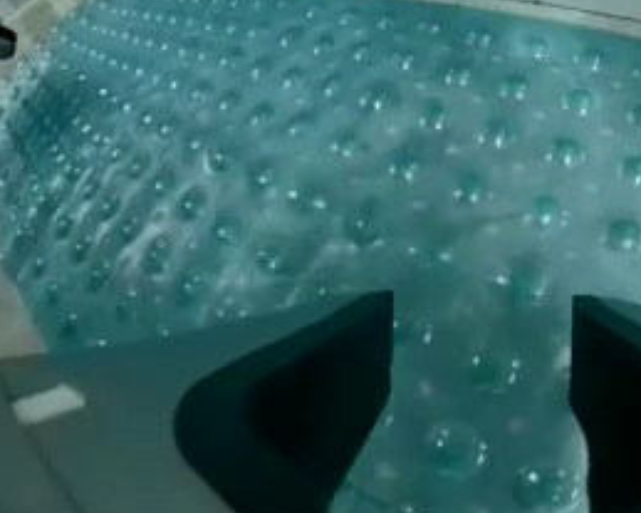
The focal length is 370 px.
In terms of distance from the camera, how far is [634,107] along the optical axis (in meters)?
0.150

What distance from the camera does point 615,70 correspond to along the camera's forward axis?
160 millimetres

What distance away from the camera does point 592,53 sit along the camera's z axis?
17.0cm

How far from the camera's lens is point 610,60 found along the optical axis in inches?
6.44

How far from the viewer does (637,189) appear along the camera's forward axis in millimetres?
143

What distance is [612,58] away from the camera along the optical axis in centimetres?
16.3

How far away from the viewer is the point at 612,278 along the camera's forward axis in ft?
0.467

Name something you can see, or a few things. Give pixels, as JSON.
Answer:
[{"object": "mat", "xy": [421, 167]}]

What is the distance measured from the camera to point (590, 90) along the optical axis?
0.166 metres
